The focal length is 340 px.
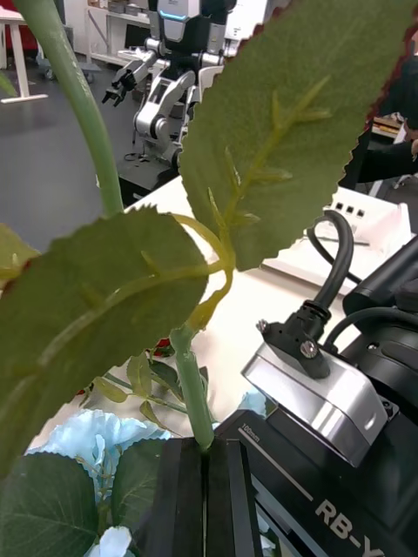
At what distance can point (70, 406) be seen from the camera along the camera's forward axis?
15.49 inches

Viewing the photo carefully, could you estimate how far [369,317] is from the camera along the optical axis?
0.206 metres

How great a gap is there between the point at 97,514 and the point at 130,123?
379.5cm

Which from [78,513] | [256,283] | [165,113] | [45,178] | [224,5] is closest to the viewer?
[78,513]

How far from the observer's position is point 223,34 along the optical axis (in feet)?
5.961

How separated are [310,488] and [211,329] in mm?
382

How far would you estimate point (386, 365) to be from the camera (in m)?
0.171

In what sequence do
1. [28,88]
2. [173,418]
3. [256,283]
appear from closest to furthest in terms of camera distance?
[173,418], [256,283], [28,88]

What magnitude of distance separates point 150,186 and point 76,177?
2.432 ft

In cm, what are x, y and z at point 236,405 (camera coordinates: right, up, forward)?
(3.7, -16.0, 43.1)

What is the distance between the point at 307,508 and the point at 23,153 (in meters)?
3.228

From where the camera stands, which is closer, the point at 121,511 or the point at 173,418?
the point at 121,511

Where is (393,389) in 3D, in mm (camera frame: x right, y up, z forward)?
(89, -53, 162)

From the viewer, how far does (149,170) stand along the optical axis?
240.4cm

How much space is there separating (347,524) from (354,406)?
65mm

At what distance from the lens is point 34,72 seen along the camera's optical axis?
4.537m

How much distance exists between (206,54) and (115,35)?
9.462ft

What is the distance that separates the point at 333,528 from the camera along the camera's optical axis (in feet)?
0.430

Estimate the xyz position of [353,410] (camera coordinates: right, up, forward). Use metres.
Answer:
(0.043, -0.039, 0.101)

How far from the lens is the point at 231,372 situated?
1.538 ft

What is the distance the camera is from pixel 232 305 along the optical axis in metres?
0.575

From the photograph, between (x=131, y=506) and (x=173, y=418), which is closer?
(x=131, y=506)

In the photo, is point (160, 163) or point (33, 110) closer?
point (160, 163)
